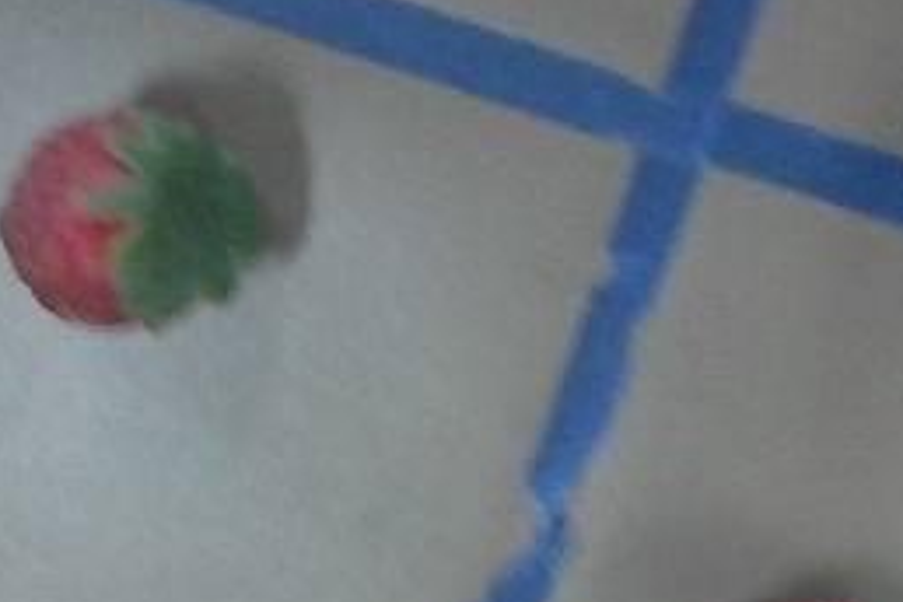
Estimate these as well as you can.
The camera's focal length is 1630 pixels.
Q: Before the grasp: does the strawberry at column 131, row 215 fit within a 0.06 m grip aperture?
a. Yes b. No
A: a
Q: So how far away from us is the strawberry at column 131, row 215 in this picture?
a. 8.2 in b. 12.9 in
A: a
